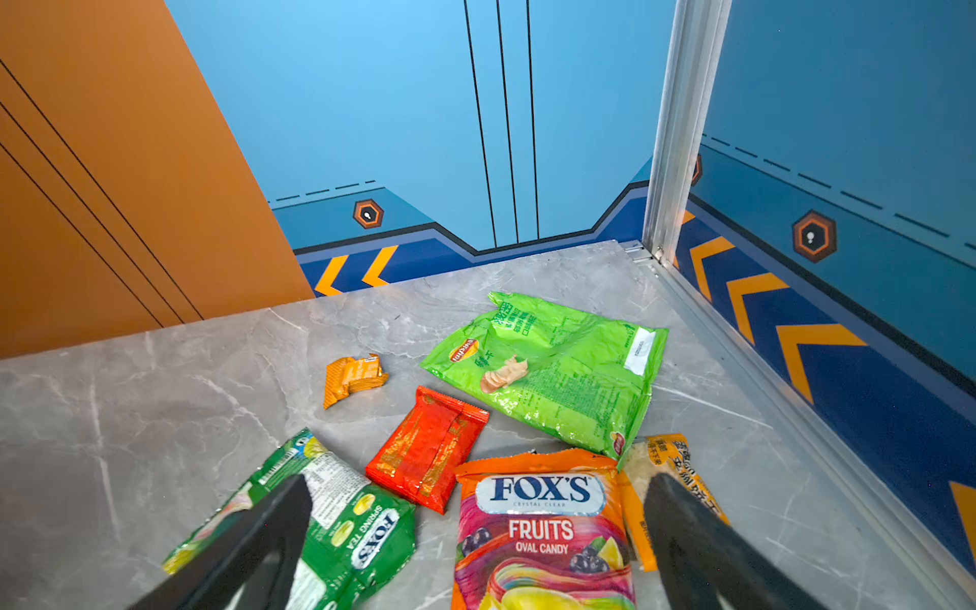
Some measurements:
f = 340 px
Tracing a straight line with your finger from the small orange packet at x=432, y=441 toward the yellow-orange packet at x=659, y=454, do you move left or right?
=> right
Which side of the gripper, left or right, faces toward the yellow-orange packet at x=659, y=454 in the camera image?
=> right
